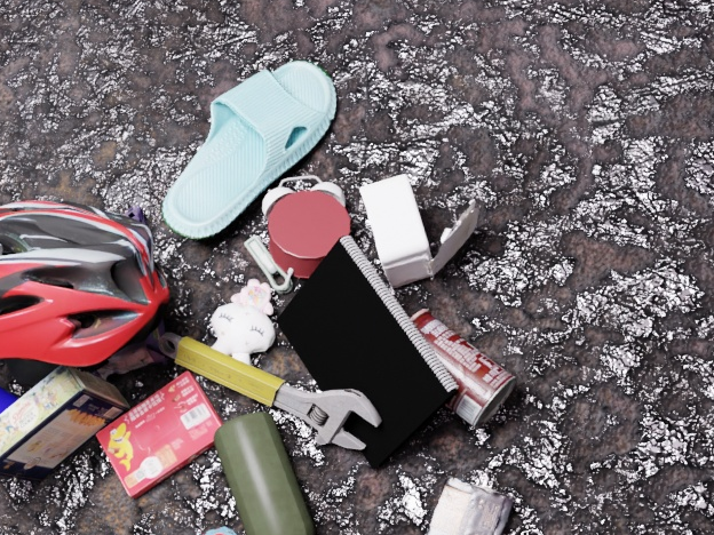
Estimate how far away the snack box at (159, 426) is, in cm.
120.3
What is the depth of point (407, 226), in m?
1.082
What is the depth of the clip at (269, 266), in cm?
121.8
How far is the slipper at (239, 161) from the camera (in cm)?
123.1
